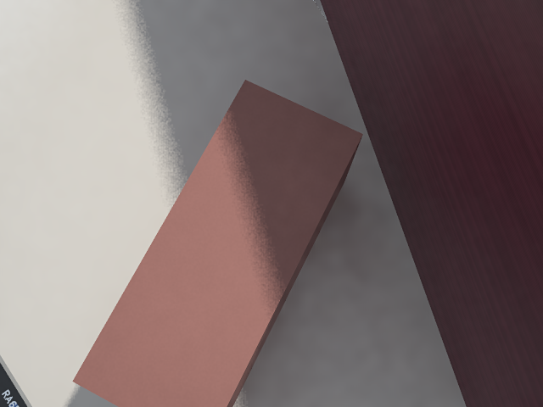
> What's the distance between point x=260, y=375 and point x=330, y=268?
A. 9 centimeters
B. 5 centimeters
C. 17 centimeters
B
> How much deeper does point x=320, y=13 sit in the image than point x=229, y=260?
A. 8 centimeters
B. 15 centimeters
A
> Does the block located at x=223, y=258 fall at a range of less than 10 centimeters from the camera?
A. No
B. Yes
A
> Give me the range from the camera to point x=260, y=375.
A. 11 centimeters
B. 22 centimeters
B
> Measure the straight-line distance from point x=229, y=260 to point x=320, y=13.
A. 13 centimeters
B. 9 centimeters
A
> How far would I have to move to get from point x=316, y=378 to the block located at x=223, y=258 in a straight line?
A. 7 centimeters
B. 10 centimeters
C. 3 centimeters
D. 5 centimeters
A
